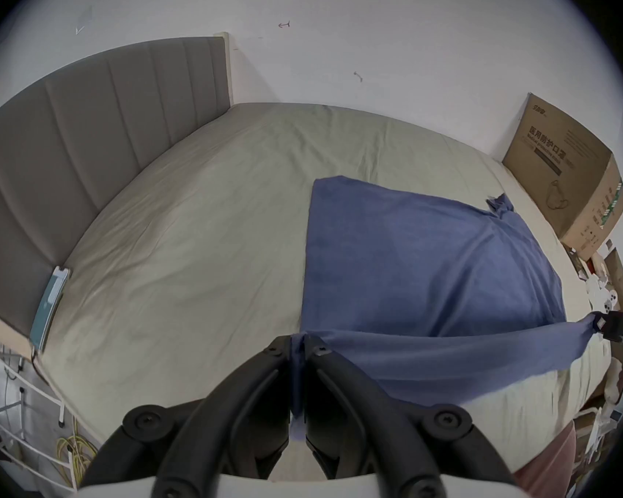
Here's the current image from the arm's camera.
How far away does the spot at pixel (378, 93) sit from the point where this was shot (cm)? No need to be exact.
74 cm
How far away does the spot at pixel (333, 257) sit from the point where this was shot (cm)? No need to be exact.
27 cm
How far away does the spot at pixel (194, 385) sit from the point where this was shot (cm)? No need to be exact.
16 cm
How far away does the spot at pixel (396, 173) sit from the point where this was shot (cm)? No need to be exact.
43 cm
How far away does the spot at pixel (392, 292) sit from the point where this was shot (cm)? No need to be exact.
24 cm
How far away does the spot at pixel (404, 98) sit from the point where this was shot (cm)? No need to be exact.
73 cm
